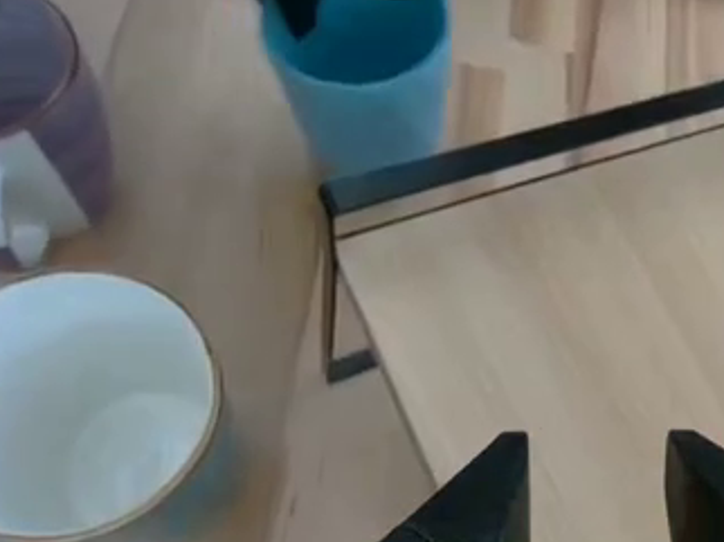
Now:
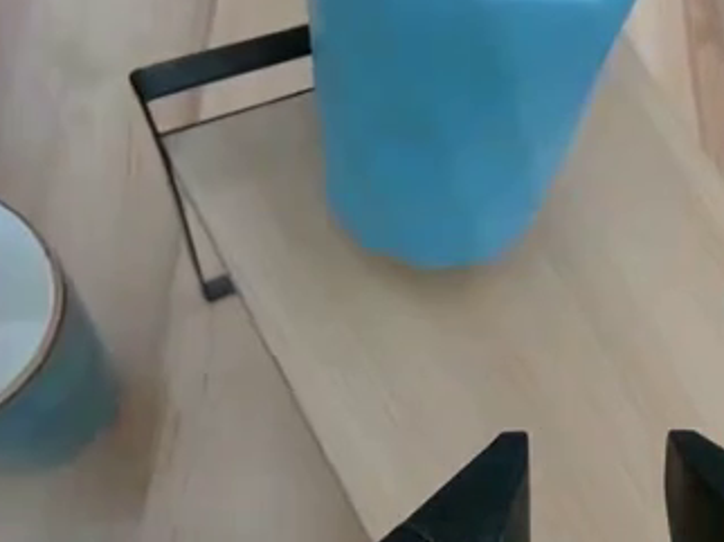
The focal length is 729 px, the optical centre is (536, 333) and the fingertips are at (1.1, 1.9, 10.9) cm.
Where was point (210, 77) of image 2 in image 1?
[395, 194]
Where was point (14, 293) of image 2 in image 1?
[164, 373]
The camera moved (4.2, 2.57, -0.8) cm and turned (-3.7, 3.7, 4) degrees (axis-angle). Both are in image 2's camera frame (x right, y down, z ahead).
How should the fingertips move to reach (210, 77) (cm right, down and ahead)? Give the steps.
Same point in image 1: (395, 194)
Lens distortion: small
Without the rotation = (395, 194) rotated by (3.7, -3.7, -4) degrees = (332, 154)
Shift in x = 332 - 210 = 122 px
Pixels from centre = 332 - 536 = -204 px
Depth = (focal length * move right - pixels from centre * move ahead) / shift = (729 * 4.2 - (-204) * (-0.8)) / 122 = (3061.8 - 163.2) / 122 = 2898.6 / 122 = 23.8 cm
Right of the camera = (x - centre x) * depth / focal length = (210 - 536) * 23.8 / 729 = -10.6 cm
Down from the camera = (y - centre y) * depth / focal length = (77 - 333) * 23.8 / 729 = -8.4 cm
From the fingertips = (right, down, depth) - fingertips = (-10.6, -8.4, 23.8) - (1.1, 1.9, 10.9) = (-11.7, -10.3, 12.9) cm
Between the fingers? no
